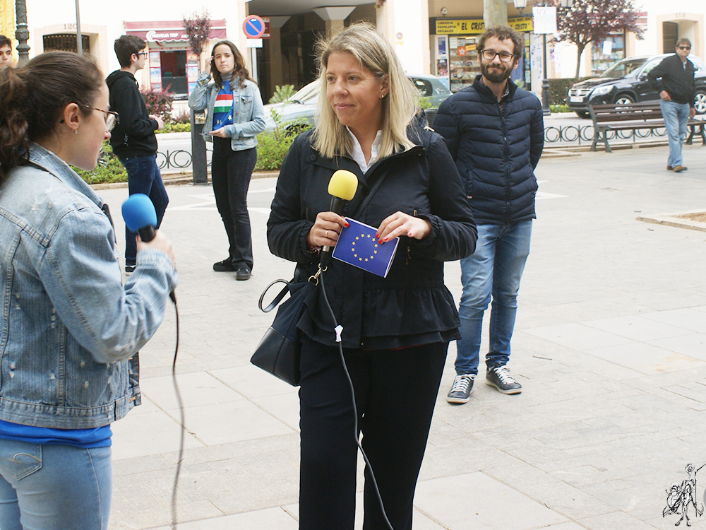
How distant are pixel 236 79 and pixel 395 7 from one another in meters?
29.7

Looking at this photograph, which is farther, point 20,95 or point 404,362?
point 404,362

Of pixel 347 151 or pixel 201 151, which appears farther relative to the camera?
pixel 201 151

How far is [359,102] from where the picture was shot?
2.82 meters

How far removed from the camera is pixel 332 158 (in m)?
2.85

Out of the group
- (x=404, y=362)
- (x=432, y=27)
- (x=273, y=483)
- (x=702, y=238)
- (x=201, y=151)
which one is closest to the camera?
(x=404, y=362)

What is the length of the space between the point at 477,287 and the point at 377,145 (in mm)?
2143

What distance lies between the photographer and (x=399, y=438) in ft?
9.22

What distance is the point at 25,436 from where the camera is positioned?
1988mm

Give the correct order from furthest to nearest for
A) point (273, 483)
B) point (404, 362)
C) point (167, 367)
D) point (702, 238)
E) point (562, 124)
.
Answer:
point (562, 124), point (702, 238), point (167, 367), point (273, 483), point (404, 362)

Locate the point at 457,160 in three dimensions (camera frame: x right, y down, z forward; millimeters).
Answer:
(548, -552, 4948)

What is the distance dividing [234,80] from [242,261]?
1.57 metres

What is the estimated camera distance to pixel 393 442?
282 cm

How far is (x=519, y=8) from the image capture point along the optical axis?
25.7 m

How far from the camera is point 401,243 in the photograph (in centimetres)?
274

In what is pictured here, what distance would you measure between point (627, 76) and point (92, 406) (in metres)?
28.2

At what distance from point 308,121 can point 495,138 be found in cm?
1309

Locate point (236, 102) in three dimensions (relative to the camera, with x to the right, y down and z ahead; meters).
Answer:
(-0.99, -1.39, 7.99)

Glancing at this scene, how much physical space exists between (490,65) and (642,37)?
37785mm

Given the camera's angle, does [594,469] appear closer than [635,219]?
Yes

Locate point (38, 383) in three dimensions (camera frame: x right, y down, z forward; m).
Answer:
(-0.67, 0.25, 1.97)

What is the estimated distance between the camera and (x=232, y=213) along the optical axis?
312 inches

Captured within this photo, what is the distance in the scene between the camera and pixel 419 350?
277 centimetres
